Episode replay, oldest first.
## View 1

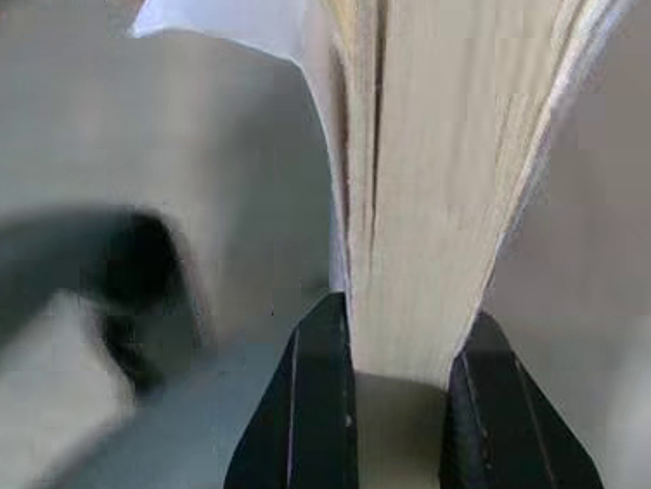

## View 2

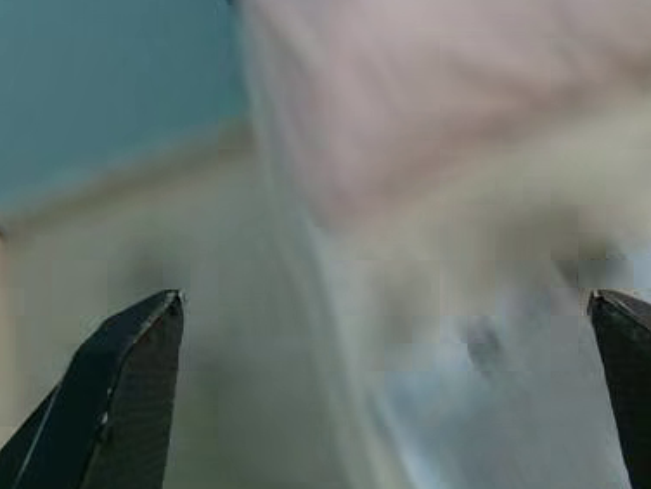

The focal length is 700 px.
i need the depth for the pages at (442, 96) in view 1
74 millimeters.
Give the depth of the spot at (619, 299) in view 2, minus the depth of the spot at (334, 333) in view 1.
23 millimeters.
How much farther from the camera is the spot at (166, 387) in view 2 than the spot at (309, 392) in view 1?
26 millimeters.
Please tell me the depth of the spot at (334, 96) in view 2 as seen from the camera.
329 millimeters.
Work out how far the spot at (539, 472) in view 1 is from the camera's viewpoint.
71 millimeters.
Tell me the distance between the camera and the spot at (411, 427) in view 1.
87 millimeters.
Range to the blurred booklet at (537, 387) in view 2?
305 millimeters.
